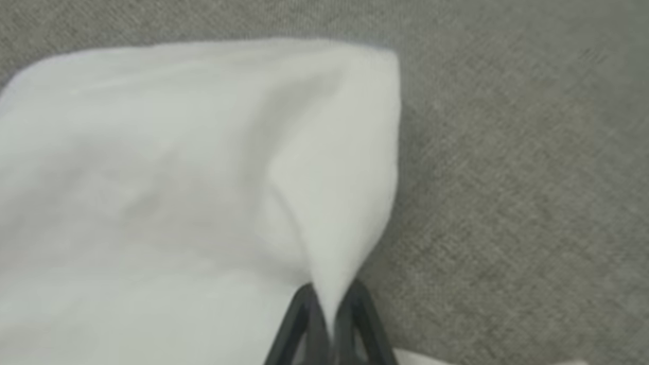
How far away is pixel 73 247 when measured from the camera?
9.8cm

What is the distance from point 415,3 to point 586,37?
42 millimetres

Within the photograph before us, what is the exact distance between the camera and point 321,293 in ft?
0.291

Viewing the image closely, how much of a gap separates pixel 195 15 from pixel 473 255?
0.319 ft

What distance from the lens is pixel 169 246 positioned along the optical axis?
3.85 inches

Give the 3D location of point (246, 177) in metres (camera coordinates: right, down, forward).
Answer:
(-0.014, -0.001, 0.094)

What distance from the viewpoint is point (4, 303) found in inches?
3.78

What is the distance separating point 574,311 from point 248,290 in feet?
0.199

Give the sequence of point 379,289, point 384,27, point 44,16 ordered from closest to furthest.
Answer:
point 379,289 < point 384,27 < point 44,16

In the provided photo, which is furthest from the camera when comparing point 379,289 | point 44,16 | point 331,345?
point 44,16

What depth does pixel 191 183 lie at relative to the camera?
0.094 meters

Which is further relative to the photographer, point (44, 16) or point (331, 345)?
point (44, 16)

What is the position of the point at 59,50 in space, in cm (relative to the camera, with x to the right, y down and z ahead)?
(-7.3, -3.6, 14.8)

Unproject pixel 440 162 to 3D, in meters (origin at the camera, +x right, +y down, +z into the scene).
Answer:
(0.025, -0.004, 0.114)

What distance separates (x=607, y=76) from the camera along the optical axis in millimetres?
120

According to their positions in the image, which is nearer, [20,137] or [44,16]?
[20,137]

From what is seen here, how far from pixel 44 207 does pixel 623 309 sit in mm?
109

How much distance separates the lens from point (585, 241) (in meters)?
0.101

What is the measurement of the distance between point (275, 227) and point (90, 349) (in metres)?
0.042

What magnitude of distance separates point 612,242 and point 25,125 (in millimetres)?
112

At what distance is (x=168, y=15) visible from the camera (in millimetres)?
148

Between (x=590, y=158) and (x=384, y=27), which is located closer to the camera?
(x=590, y=158)

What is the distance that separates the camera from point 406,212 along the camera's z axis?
0.109m
